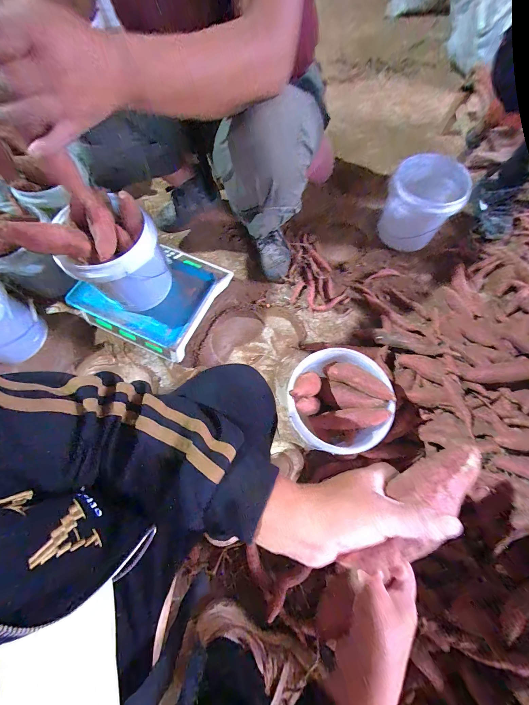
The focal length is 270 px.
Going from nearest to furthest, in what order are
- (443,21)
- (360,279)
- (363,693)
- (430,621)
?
1. (363,693)
2. (430,621)
3. (360,279)
4. (443,21)

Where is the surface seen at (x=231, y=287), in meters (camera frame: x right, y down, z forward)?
(-0.103, -0.200, 0.828)

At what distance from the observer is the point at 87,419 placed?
21.6 cm

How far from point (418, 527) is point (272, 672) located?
0.463m

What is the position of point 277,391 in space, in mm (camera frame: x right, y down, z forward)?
(35, 106, 732)

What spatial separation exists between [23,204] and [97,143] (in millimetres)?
319

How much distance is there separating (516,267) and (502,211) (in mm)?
202

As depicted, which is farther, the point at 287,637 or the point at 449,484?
the point at 287,637

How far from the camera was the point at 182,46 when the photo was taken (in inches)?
12.53

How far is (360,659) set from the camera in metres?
0.238

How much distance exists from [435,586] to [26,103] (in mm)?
1118

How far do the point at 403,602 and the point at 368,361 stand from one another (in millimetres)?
378

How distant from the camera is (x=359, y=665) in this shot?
0.235 metres

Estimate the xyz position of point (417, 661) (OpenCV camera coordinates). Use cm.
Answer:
(26.6, 53.7, 46.5)

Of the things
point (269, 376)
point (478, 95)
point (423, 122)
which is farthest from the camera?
point (423, 122)

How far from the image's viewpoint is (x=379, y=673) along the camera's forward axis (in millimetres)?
225

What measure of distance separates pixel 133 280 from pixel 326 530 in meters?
0.580

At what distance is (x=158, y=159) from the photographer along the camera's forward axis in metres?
0.696

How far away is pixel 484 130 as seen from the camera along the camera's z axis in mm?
898

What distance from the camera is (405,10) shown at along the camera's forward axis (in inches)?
53.06

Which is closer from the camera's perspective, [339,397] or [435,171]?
[339,397]

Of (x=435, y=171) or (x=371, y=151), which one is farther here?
(x=371, y=151)

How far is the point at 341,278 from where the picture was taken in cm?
82.7
